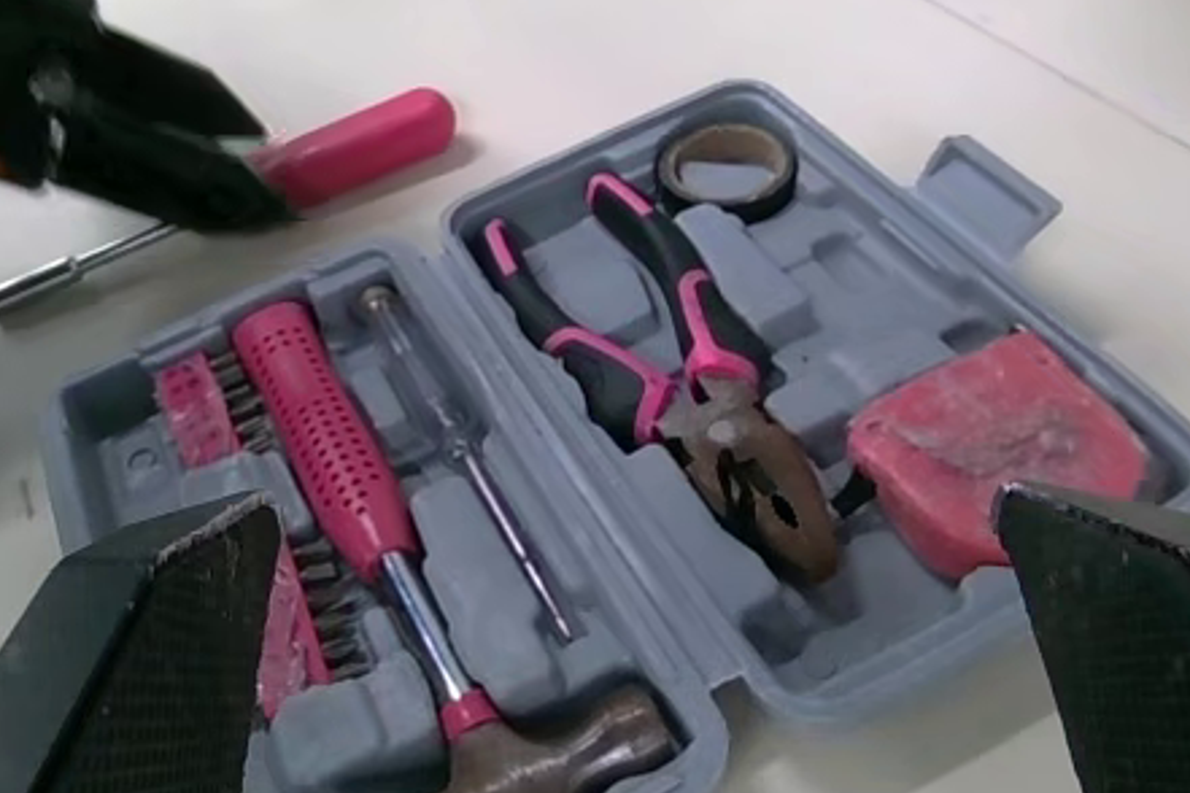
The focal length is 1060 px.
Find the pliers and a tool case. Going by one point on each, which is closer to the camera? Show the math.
Pliers: at (751, 470), depth ≈ 25.3 cm
Tool case: at (878, 281), depth ≈ 29.4 cm
Compare the depths: 25.3 < 29.4
Closer to the camera: pliers
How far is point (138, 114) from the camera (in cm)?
34.4
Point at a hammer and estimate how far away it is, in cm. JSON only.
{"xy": [519, 788], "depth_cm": 21.1}
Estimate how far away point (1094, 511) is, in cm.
8.4
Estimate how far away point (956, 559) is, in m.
0.234
